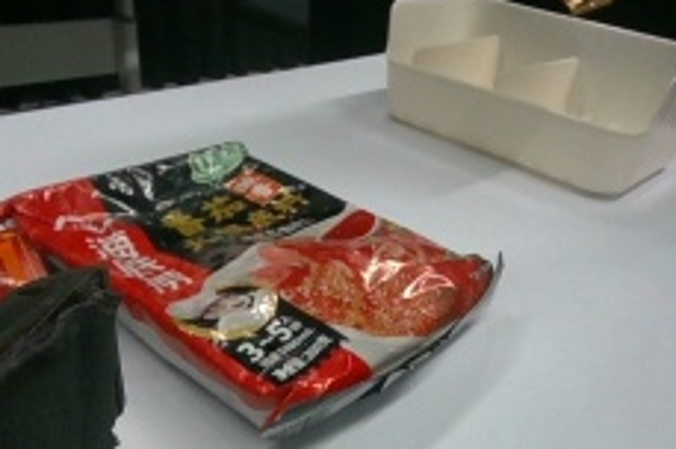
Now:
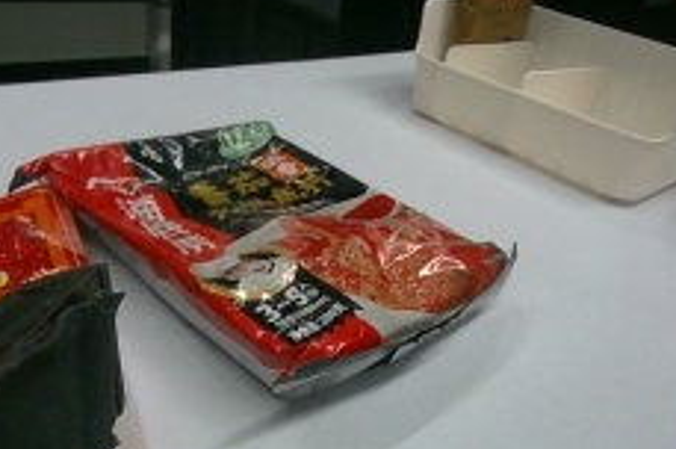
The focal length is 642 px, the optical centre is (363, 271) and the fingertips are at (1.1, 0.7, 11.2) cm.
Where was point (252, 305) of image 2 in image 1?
[234, 345]
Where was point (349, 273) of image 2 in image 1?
[332, 301]
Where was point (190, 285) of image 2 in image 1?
[167, 326]
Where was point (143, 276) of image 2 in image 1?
[119, 317]
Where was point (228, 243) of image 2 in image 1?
[206, 277]
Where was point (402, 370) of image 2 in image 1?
[395, 396]
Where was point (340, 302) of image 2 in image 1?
[325, 334]
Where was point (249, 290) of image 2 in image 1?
[229, 329]
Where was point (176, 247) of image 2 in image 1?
[151, 286]
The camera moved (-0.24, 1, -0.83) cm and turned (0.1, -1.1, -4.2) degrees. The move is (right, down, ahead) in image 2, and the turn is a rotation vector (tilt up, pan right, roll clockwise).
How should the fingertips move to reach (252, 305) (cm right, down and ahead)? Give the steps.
In image 1: (234, 345)
Lens distortion: small
With the camera's turn undone = (234, 345) rotated by (-0.1, 1.1, 4.2) degrees = (242, 337)
Parallax in y = 337 - 305 = 32 px
Pixels from centre = 337 - 271 = 66 px
Depth = (focal length × move down - pixels from centre × move ahead) / parallax = (642 × 1 - 66 × (-0.83)) / 32 = (642 - (-54.78)) / 32 = 696.78 / 32 = 21.8 cm
Right of the camera = (x - centre x) × depth / focal length = (252 - 363) × 21.8 / 642 = -3.8 cm
Down from the camera = (y - centre y) × depth / focal length = (305 - 271) × 21.8 / 642 = 1.2 cm
Offset = (right, down, depth) - fingertips = (-3.8, 1.2, 21.8) - (1.1, 0.7, 11.2) = (-4.9, 0.5, 10.6) cm
Would the fingertips close on that exact spot? no
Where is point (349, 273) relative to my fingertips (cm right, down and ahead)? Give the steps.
In image 1: (332, 301)
Lens distortion: small
With the camera's turn undone = (332, 301) rotated by (-0.1, 1.1, 4.2) degrees = (342, 300)
Parallax in y = 300 - 273 = 27 px
Pixels from centre = 300 - 271 = 29 px
Depth = (focal length × move down - pixels from centre × move ahead) / parallax = (642 × 1 - 29 × (-0.83)) / 27 = (642 - (-24.07)) / 27 = 666.07 / 27 = 24.7 cm
Right of the camera = (x - centre x) × depth / focal length = (349 - 363) × 24.7 / 642 = -0.5 cm
Down from the camera = (y - centre y) × depth / focal length = (273 - 271) × 24.7 / 642 = 0.1 cm
Offset = (right, down, depth) - fingertips = (-0.5, 0.1, 24.7) - (1.1, 0.7, 11.2) = (-1.6, -0.6, 13.5) cm
Would the fingertips close on that exact spot? no
